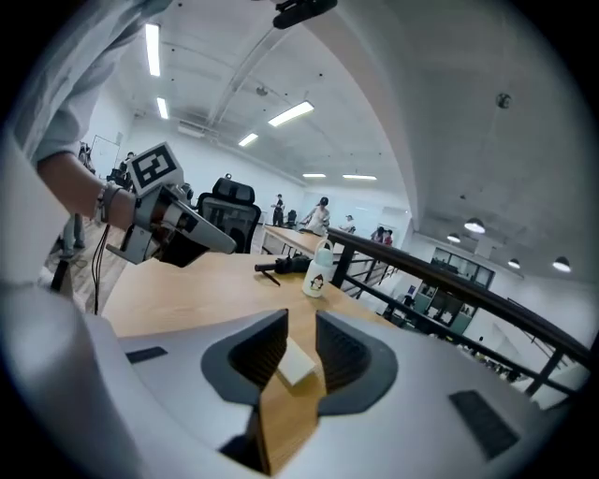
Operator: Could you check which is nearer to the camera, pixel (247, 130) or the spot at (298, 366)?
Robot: the spot at (298, 366)
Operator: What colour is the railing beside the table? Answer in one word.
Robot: Black
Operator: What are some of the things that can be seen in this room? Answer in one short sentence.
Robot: There is a wooden table, a bottle, an office chair, a railing, ceiling lights and several people.
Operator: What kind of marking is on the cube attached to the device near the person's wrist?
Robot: It has a black-and-white square pattern, like a printed visual marker.
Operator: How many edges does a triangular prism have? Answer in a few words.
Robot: Nine edges
